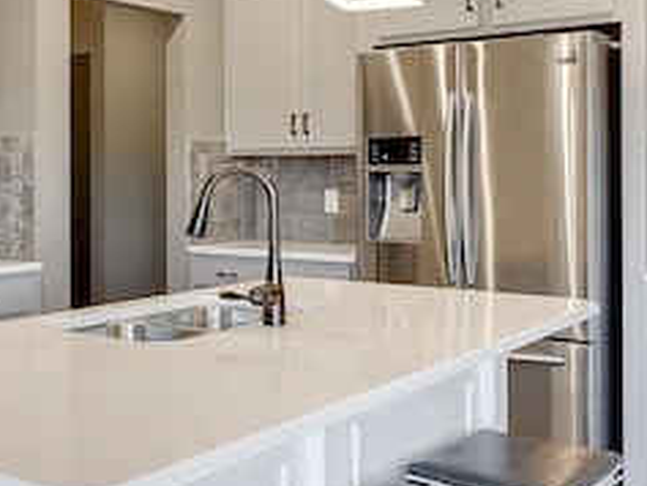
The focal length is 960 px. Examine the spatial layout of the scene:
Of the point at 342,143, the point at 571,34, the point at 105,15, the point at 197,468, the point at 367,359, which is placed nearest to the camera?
the point at 197,468

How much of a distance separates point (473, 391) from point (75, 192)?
12.3 feet

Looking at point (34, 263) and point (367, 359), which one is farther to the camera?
point (34, 263)

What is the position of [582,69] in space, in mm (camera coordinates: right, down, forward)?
(928, -640, 3754)

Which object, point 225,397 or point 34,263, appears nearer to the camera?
point 225,397

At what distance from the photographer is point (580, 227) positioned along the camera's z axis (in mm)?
3800

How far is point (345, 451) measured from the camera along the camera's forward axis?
2097 mm

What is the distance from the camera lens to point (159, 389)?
160cm

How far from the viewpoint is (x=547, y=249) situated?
151 inches

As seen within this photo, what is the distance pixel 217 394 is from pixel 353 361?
0.39 m

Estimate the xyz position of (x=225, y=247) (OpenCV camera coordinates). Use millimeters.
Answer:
(-491, 20, 4738)

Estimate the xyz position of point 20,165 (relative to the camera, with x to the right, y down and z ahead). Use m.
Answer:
(-1.31, -0.33, 4.01)

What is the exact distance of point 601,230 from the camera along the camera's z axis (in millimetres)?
3876

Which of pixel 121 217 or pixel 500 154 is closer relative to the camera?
pixel 500 154

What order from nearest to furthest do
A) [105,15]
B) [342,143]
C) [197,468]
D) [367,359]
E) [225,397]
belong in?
1. [197,468]
2. [225,397]
3. [367,359]
4. [342,143]
5. [105,15]

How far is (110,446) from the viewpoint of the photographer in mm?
1242

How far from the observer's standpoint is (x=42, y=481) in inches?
42.8

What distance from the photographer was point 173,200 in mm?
5028

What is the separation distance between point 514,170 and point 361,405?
2397 millimetres

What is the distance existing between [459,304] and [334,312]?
40cm

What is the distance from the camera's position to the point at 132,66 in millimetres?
5999

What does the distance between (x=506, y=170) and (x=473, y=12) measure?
750mm

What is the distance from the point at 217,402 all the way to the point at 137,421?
0.58ft
